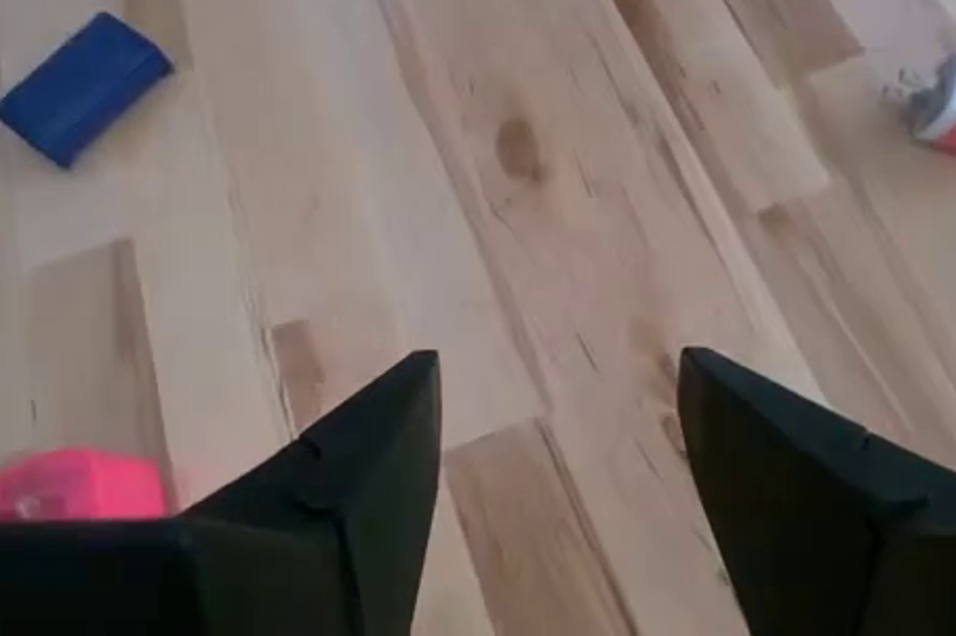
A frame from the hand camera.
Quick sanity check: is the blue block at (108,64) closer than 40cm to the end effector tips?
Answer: Yes.
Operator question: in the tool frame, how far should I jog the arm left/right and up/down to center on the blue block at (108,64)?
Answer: Left 17.6cm and up 3.2cm.
